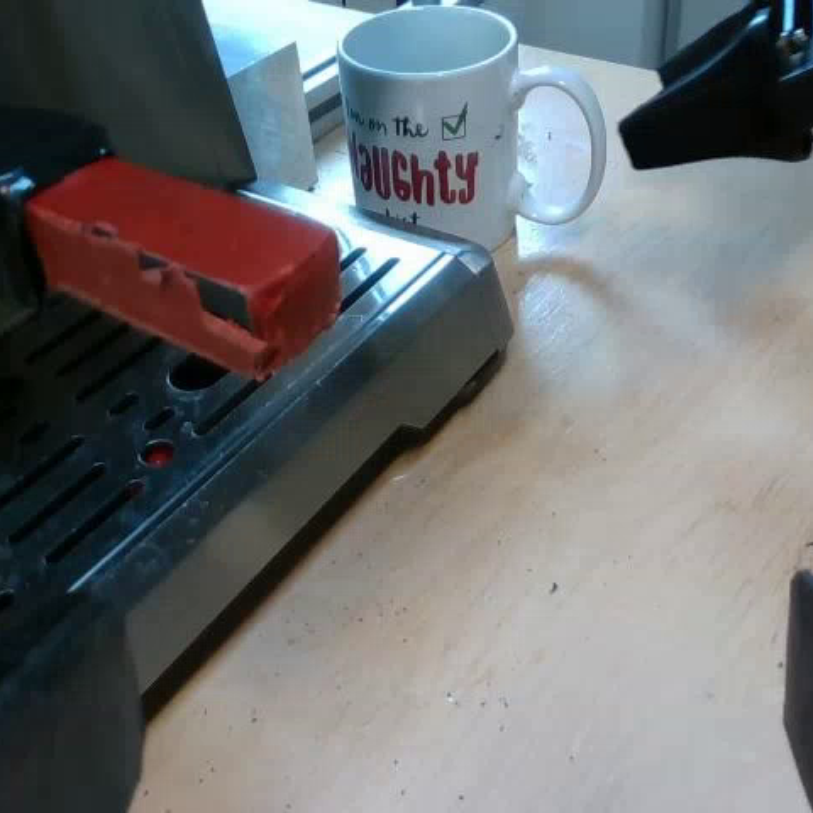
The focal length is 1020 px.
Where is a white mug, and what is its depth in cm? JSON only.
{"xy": [425, 119], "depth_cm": 44.4}
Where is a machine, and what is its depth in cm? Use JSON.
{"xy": [112, 85], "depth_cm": 37.4}
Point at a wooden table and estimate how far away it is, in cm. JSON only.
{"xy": [654, 492], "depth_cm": 37.6}
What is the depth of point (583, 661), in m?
0.323
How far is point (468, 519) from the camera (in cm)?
37.1
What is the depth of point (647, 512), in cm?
36.9
